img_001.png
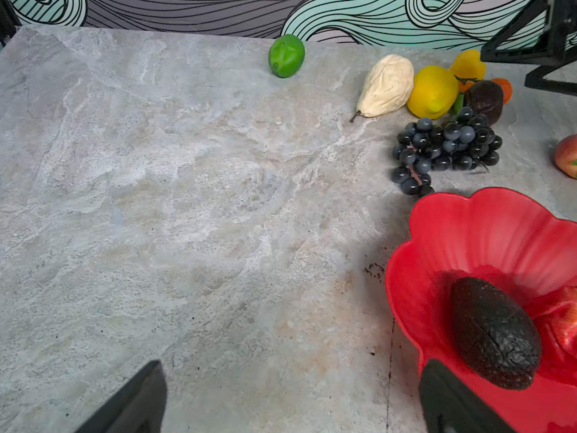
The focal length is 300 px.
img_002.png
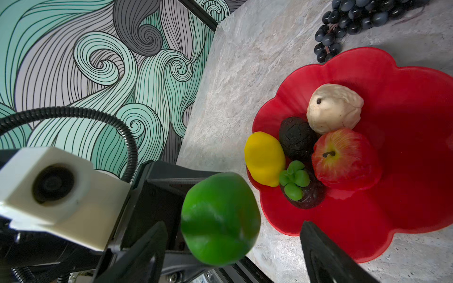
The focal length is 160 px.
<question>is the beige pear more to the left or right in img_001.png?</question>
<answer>Right</answer>
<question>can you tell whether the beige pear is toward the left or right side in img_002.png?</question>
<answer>Right</answer>
